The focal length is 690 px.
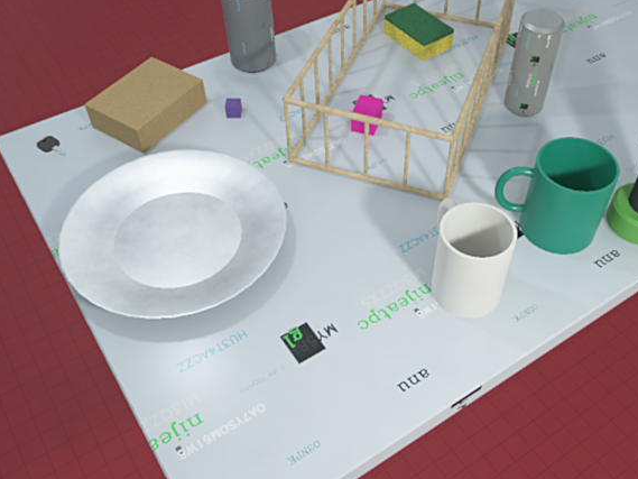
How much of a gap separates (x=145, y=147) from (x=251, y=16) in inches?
8.84

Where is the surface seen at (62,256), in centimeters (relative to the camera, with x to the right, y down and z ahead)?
(-27.4, 1.8, 75.6)

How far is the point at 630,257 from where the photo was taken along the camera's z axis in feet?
2.483

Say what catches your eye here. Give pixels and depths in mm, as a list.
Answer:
- sponge [418, 31]: 997 mm
- mug [468, 275]: 661 mm
- block [367, 109]: 893 mm
- key [51, 145]: 905 mm

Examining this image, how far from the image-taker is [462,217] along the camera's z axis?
2.291 ft

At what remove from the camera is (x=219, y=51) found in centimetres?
218.7

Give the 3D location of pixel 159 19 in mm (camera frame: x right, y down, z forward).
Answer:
(-521, -722, 2311)

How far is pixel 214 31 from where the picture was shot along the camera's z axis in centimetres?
225.6

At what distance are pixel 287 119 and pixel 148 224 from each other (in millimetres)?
202

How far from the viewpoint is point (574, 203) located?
2.301ft

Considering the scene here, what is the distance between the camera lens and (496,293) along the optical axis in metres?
0.693

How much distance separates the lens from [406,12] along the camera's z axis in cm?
103.0

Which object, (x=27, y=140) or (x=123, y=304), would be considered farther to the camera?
(x=27, y=140)

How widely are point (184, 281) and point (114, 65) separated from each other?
5.200ft

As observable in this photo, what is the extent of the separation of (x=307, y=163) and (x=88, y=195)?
260 mm

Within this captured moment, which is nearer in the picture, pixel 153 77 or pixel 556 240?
pixel 556 240

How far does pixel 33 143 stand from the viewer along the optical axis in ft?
2.999
